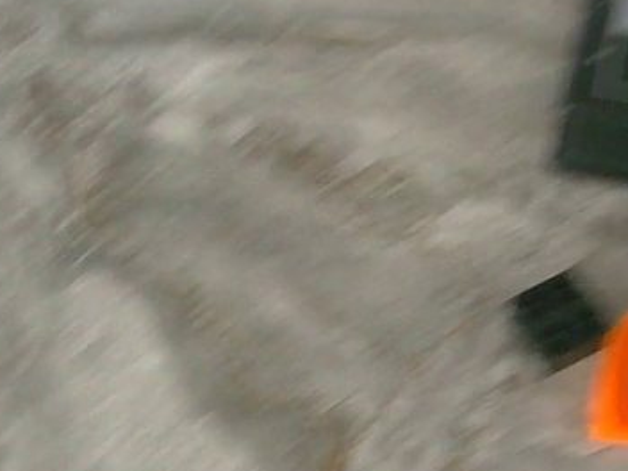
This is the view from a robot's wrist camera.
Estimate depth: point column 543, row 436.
Point column 543, row 436 sits about 26.4 cm away.
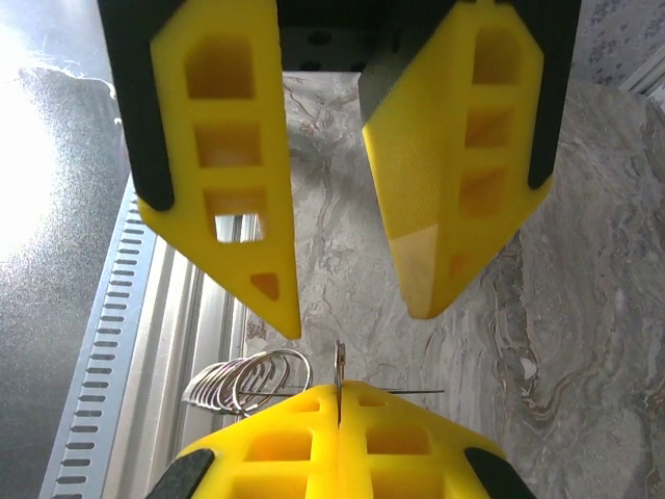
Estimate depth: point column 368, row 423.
Point column 368, row 423 sits about 7.2 cm away.
